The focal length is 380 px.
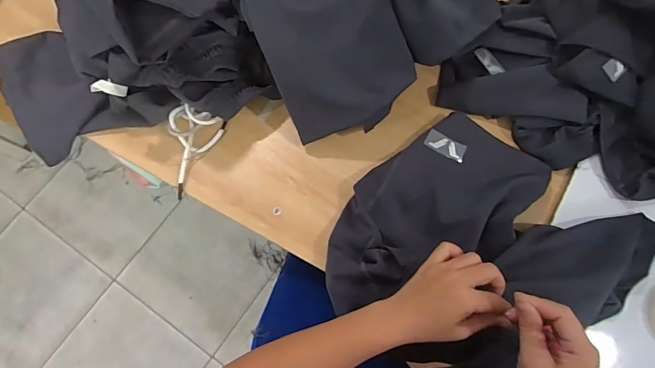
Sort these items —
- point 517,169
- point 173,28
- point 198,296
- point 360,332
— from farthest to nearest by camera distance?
point 198,296
point 517,169
point 173,28
point 360,332

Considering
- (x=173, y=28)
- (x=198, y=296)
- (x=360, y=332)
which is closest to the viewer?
(x=360, y=332)

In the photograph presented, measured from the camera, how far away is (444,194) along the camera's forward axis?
495 mm

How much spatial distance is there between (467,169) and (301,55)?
0.851 ft

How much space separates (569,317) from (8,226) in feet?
5.26

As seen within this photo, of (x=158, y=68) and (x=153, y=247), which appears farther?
(x=153, y=247)

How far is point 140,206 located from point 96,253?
21.0cm

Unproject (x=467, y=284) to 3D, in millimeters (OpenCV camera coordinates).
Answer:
(145, 104, 386)

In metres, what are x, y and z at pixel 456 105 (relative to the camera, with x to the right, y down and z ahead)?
(0.190, -0.115, 0.558)

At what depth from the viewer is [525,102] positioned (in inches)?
20.83

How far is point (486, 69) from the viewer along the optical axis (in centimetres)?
54.4

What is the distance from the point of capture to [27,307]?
1.25m

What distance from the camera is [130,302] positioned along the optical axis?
1.21 meters

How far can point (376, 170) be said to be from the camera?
51.4 centimetres

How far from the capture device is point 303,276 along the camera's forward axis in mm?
562

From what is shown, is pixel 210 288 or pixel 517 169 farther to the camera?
pixel 210 288

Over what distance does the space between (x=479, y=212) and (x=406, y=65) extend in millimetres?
207

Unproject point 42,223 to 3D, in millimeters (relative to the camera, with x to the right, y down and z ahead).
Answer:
(-948, 132, 1313)

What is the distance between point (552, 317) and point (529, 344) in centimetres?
3.3

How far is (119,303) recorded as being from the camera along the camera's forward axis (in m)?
1.22

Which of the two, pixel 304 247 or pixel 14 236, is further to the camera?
pixel 14 236

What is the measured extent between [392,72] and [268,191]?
0.749 feet

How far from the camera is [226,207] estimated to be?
0.53 m
